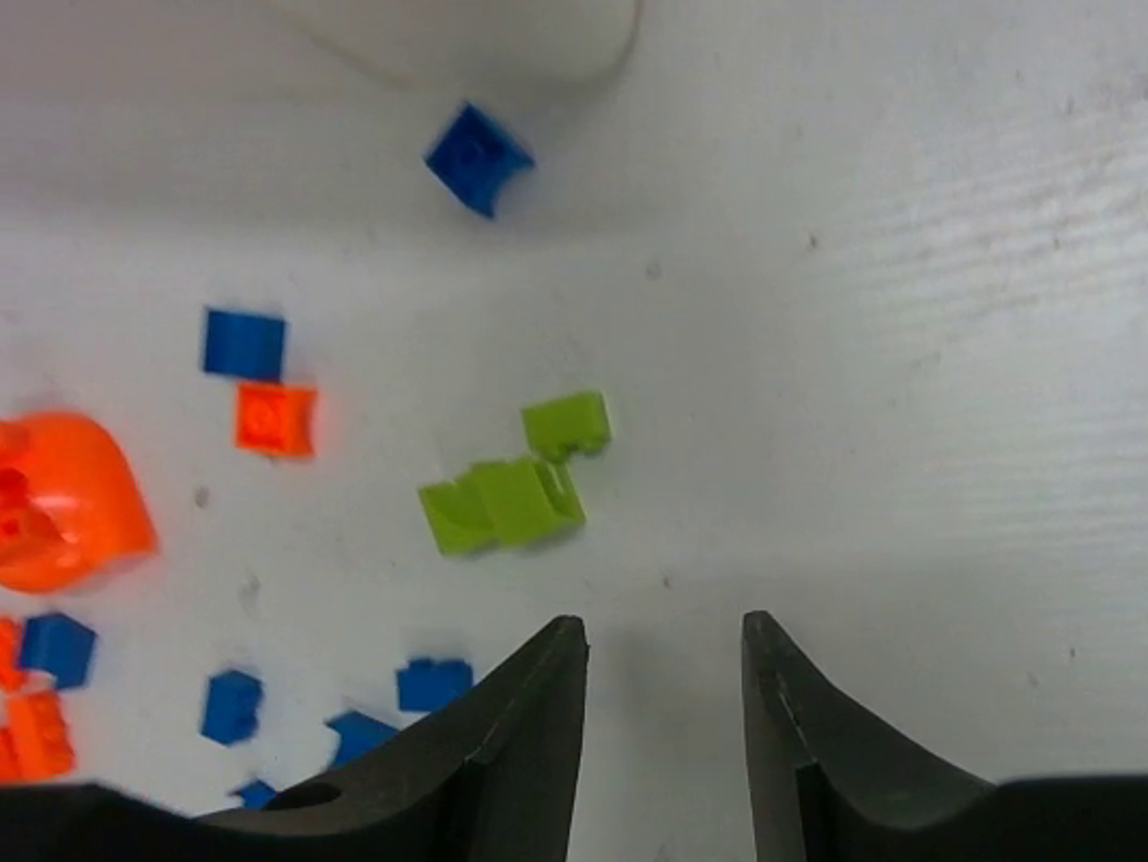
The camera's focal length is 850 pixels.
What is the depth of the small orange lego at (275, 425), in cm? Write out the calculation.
Physical size ~ 1.7 cm
Opposite edges: (273, 456), (279, 383)
Apparent size = sqrt((279 - 273)**2 + (456 - 383)**2) = 73 px
Distance = focal length * physical size / apparent size = 850 * 1.7 / 73 = 19.8 cm
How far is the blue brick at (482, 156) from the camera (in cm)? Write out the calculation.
Physical size ~ 1.7 cm
Opposite edges: (453, 193), (504, 129)
Apparent size = sqrt((504 - 453)**2 + (193 - 129)**2) = 82 px
Distance = focal length * physical size / apparent size = 850 * 1.7 / 82 = 17.6 cm
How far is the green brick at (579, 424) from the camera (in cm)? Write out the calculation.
Physical size ~ 1.8 cm
Opposite edges: (526, 438), (608, 417)
Apparent size = sqrt((608 - 526)**2 + (438 - 417)**2) = 85 px
Distance = focal length * physical size / apparent size = 850 * 1.8 / 85 = 18.0 cm
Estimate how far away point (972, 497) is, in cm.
16.0
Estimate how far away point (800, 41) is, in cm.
16.2
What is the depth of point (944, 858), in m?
0.040
